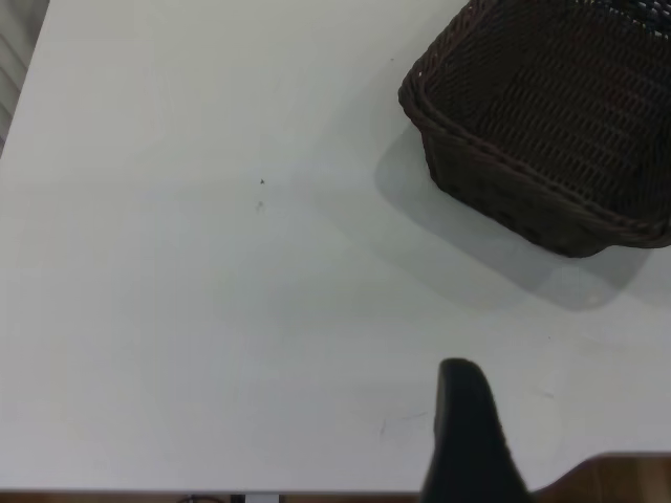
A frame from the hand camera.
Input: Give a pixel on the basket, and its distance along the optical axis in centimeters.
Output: x=555, y=126, 50.3 centimeters
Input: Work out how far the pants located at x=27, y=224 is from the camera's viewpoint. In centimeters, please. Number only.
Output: Not in this picture.
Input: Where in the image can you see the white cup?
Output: Not visible.
